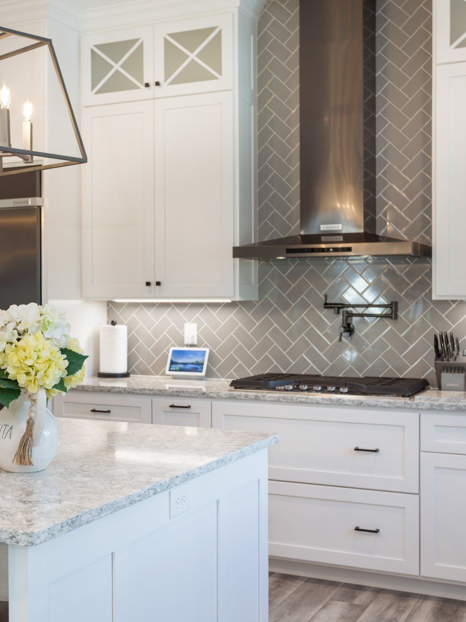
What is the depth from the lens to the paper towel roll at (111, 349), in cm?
445.7
